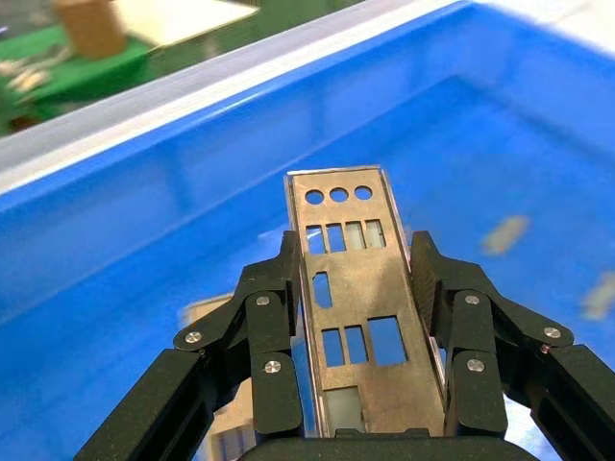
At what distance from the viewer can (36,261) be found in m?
0.262

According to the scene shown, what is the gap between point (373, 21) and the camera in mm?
495

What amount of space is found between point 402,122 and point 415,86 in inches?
1.48

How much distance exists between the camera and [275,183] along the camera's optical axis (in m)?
0.347

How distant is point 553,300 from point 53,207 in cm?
31.7

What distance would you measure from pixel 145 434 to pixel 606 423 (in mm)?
89

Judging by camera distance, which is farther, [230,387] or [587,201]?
[587,201]

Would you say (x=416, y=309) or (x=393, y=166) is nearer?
(x=416, y=309)

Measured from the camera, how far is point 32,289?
274 millimetres

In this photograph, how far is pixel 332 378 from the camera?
0.142 metres

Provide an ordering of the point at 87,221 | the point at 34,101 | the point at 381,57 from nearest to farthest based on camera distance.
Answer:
the point at 87,221
the point at 381,57
the point at 34,101

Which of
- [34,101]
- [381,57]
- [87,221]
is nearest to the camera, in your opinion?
[87,221]

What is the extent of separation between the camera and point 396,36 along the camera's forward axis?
0.336 metres

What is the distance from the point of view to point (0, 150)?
0.319m

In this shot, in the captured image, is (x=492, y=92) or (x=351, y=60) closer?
(x=351, y=60)

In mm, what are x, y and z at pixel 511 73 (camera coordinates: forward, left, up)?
(371, -186, 143)

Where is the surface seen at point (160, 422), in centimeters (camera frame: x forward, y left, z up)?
(8.4, 2.9, -3.8)

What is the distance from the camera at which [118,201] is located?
271mm

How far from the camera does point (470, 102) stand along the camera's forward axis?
399 millimetres

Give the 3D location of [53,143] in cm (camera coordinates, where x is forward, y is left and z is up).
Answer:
(32.6, 19.2, 6.6)

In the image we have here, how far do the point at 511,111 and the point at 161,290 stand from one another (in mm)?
343

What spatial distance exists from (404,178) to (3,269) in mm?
290

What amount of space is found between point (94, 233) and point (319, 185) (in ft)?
0.557
